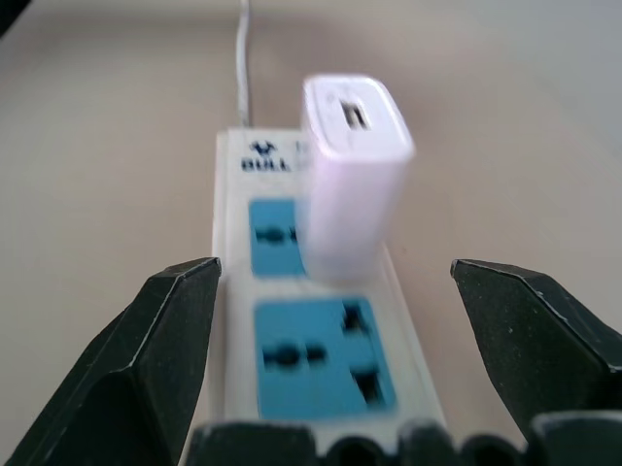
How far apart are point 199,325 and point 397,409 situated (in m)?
0.05

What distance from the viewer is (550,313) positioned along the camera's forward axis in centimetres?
6.7

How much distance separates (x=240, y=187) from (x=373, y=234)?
5.7 centimetres

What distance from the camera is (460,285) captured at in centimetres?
9.9

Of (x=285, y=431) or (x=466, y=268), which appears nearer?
(x=285, y=431)

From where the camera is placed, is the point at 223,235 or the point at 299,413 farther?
the point at 223,235

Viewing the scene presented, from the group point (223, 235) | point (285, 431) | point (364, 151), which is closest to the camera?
point (285, 431)

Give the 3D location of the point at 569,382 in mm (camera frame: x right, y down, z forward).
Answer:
(44, 25, 63)

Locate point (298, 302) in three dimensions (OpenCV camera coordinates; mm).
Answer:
(-2, 19, 104)

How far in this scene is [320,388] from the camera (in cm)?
9.2

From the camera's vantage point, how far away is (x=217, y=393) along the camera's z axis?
0.289 feet

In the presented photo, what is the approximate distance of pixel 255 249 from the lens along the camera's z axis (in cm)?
11.5

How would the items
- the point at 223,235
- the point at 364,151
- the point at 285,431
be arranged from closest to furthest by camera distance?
1. the point at 285,431
2. the point at 364,151
3. the point at 223,235

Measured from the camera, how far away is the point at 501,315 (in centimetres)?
8.1

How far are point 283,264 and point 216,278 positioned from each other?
0.02 meters

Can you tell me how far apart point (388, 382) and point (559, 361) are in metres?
0.04

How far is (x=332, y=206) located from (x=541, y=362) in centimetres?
5.2

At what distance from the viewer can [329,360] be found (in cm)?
9.7

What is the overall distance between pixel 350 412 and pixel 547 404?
1.63 inches

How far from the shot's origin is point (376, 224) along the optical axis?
0.317ft

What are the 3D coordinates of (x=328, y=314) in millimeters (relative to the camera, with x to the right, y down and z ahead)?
(6, 22, 103)

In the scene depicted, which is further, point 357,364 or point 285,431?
point 357,364

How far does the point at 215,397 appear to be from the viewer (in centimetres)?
8.9
